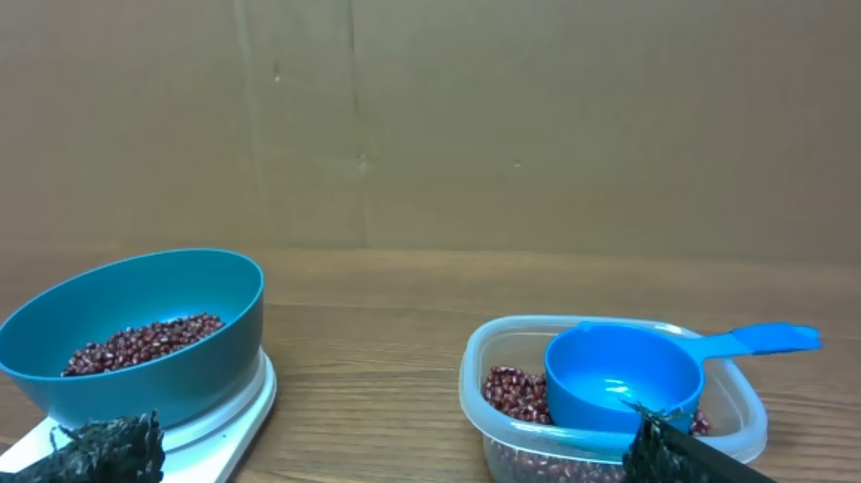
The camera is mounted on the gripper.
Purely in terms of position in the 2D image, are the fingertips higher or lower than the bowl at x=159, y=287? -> lower
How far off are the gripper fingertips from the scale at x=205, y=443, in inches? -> 10.4
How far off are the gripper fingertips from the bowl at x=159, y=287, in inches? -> 14.5
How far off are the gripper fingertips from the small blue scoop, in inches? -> 10.9
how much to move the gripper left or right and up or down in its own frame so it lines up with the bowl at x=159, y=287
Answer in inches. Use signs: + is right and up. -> [-8.0, -4.5]
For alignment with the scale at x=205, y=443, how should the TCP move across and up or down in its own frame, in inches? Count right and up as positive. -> [-5.0, -6.5]
